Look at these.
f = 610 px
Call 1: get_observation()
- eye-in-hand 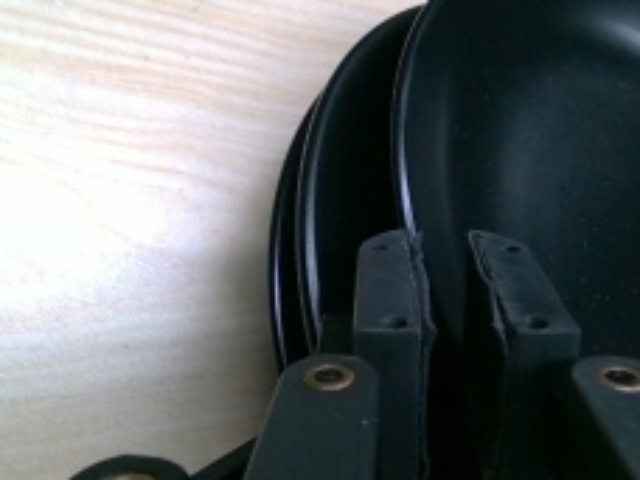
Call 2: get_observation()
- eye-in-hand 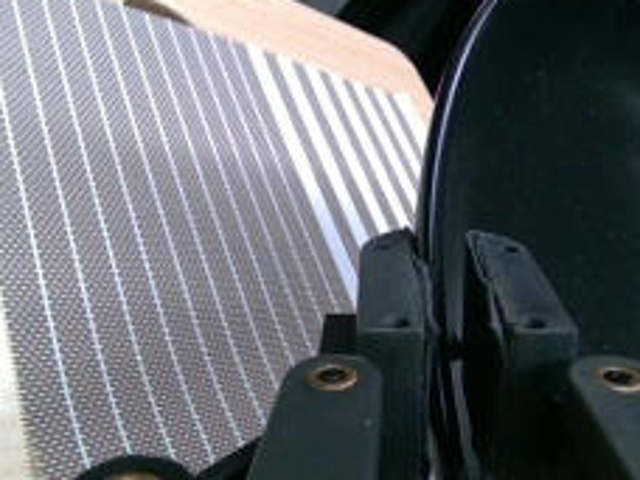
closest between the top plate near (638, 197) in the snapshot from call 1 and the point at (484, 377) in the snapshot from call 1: The point at (484, 377) in the snapshot from call 1.
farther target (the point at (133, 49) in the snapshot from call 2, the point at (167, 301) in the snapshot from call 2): The point at (133, 49) in the snapshot from call 2.
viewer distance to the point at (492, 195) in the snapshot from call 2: 0.163 metres.
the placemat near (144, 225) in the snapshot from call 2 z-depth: 0.247 metres.
